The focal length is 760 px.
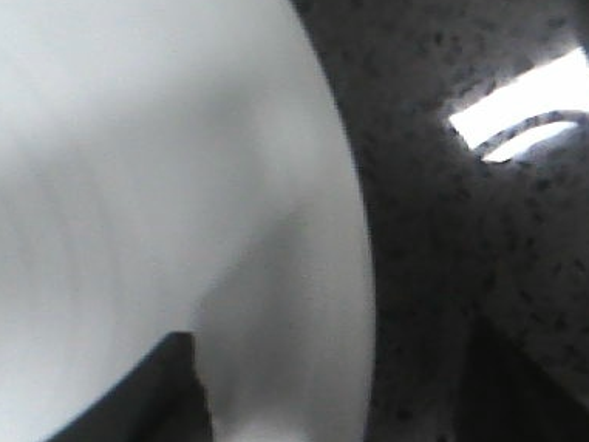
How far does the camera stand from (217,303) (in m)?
0.120

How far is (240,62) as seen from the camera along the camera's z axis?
110 mm

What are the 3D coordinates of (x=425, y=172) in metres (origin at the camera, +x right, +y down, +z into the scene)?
(0.019, -0.007, 0.111)

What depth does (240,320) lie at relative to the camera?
12.1 centimetres

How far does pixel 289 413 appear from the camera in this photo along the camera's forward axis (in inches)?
4.88

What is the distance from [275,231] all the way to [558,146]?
0.143 feet

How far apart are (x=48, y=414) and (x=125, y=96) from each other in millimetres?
55

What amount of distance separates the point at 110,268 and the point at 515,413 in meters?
0.064

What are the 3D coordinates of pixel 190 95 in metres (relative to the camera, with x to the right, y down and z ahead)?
(-0.015, -0.018, 0.112)

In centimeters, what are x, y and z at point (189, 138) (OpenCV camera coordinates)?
(-1.6, -1.2, 11.4)

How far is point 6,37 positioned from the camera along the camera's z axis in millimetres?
113

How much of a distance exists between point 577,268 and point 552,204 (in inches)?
0.42

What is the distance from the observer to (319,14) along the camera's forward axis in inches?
4.22

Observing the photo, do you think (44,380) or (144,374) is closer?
(144,374)

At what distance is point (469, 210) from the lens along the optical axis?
11.2 centimetres

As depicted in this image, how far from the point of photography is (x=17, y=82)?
0.375 feet

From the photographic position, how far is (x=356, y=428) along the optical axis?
0.123 meters

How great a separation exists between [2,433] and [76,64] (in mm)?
63

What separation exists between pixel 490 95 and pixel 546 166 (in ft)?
0.044
